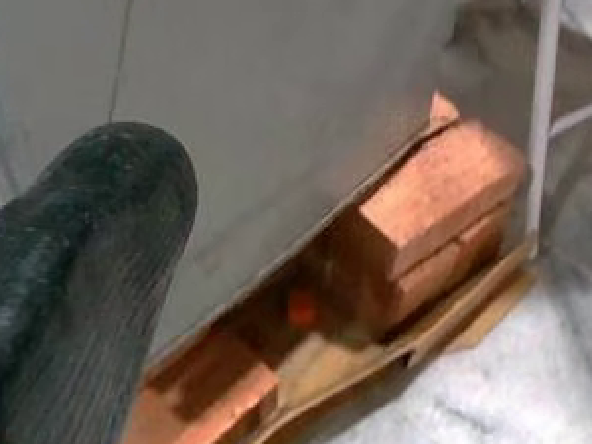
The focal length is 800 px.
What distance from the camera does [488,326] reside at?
98.9cm

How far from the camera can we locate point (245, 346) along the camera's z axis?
0.89 meters

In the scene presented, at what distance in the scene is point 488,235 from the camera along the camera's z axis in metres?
0.95

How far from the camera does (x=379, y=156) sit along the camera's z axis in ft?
2.71

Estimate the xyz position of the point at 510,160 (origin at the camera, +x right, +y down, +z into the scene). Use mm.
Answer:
(247, -70, 899)

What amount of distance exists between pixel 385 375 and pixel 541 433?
188mm

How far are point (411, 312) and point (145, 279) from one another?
86.2 centimetres

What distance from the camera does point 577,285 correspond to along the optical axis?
3.377 feet

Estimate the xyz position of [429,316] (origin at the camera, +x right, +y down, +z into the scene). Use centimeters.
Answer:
(15.8, 11.0, 94.5)

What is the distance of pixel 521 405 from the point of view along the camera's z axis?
92.8cm

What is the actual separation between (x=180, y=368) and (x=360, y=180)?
0.27 meters

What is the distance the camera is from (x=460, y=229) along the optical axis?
2.966 feet

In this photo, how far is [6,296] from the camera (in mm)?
67

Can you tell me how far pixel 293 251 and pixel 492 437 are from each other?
33.6cm

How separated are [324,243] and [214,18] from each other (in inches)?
18.99

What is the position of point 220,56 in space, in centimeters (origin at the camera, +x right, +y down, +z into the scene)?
(-4.9, -10.9, 52.1)

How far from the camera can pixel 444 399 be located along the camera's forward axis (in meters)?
0.93
